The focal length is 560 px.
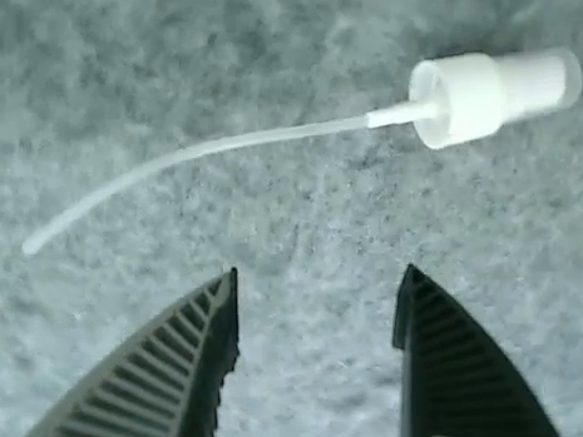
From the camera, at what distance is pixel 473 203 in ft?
0.600

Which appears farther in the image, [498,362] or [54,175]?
[54,175]

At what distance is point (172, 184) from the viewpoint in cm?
16.1

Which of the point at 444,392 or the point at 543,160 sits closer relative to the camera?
the point at 444,392

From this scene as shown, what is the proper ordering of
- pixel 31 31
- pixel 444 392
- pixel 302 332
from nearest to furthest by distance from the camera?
pixel 444 392 < pixel 31 31 < pixel 302 332

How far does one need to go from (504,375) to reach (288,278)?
0.094 metres

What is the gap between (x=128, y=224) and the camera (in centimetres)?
16.3

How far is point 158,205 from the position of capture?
0.533 ft

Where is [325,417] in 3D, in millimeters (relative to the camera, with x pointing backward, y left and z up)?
(-208, -12, -73)

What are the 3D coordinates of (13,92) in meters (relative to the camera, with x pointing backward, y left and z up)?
(-0.143, 0.069, 0.032)

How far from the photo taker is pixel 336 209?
0.569ft

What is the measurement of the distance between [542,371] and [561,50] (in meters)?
0.124

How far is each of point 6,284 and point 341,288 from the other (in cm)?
10.0

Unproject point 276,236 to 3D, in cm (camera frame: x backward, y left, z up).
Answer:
(-17.3, 0.5, -0.5)

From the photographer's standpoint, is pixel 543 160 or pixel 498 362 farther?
pixel 543 160

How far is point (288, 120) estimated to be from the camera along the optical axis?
159 millimetres

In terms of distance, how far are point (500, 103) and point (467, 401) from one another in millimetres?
96

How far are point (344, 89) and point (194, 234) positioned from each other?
0.061m

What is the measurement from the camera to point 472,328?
106 millimetres

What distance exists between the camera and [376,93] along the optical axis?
161 millimetres

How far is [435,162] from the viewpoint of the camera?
0.174 metres

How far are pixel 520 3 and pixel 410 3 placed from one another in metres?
0.033

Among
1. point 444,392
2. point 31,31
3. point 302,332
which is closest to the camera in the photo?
point 444,392
